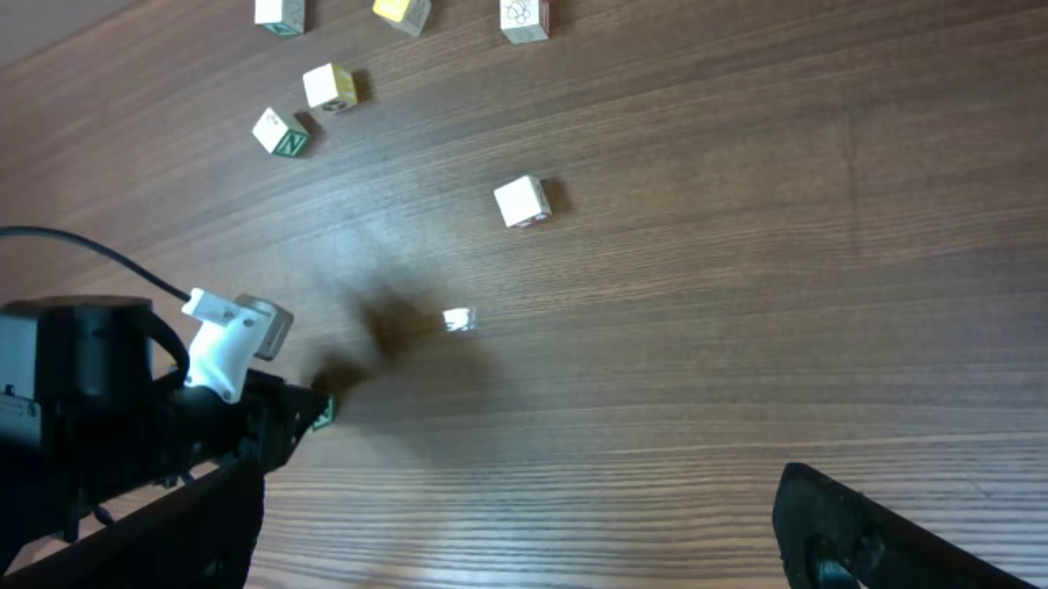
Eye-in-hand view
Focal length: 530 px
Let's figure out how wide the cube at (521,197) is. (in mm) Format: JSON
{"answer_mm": 35}
